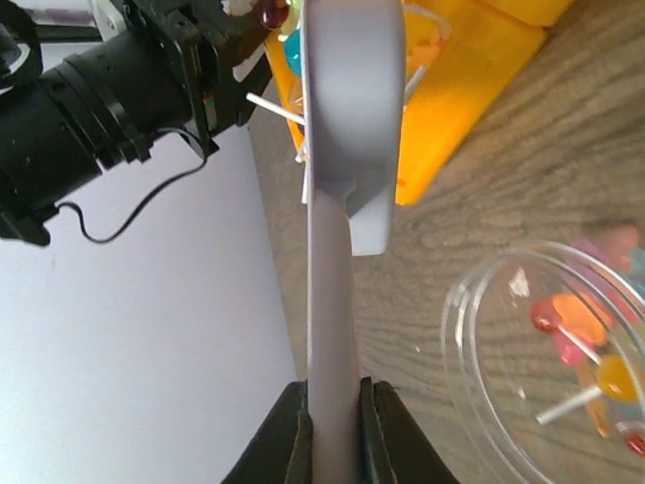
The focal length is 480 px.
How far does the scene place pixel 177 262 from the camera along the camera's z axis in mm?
723

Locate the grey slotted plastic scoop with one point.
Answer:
(351, 77)

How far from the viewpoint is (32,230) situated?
0.236 meters

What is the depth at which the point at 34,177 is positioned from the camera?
226 mm

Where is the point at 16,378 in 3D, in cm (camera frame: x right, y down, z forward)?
(-40.6, 18.1, 63.7)

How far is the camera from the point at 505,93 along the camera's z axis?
0.706ft

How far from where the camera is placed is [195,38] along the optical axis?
0.223 m

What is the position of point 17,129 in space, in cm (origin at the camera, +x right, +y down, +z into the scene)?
(-14.0, -5.2, 22.0)

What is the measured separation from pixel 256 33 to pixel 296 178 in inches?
11.29

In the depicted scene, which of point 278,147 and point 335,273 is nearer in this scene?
point 335,273

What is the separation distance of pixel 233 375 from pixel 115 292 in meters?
0.211

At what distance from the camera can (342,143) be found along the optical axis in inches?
4.50

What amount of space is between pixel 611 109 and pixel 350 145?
11.4cm

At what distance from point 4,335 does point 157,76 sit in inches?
22.12

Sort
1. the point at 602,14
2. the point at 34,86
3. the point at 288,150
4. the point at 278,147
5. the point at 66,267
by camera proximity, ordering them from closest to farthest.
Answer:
the point at 602,14, the point at 34,86, the point at 288,150, the point at 278,147, the point at 66,267

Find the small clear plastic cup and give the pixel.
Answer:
(475, 374)

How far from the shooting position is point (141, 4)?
227mm

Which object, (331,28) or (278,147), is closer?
(331,28)

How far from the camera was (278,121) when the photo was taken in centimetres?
56.1
